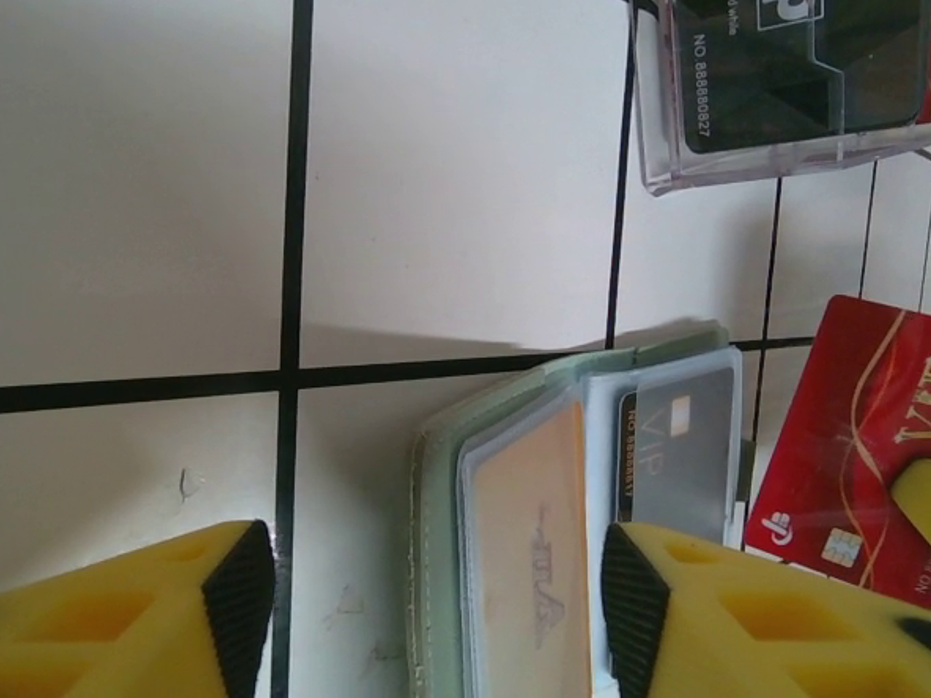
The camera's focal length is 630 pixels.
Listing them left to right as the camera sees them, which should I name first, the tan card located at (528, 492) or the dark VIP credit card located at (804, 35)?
the tan card
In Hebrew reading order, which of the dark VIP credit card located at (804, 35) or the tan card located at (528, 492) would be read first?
the dark VIP credit card
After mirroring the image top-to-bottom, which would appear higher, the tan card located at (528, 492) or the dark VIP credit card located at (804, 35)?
the tan card
